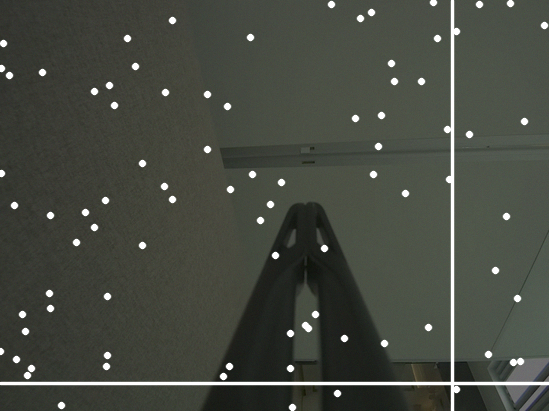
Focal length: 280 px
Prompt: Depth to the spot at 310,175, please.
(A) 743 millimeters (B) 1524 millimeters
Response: A

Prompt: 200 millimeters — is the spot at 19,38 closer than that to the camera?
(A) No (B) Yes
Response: B

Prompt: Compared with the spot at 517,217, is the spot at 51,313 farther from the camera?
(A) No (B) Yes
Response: A

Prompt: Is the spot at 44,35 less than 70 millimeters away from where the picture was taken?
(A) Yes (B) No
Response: B

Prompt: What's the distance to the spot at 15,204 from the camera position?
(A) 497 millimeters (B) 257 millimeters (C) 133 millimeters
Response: C

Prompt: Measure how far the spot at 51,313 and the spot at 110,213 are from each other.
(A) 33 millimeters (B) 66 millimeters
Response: B

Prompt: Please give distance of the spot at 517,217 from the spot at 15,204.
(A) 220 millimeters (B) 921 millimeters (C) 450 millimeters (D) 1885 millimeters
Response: B

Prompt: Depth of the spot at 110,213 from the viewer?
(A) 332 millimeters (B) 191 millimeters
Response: B

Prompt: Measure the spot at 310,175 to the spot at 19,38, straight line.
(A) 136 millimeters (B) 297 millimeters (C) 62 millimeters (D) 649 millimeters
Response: D

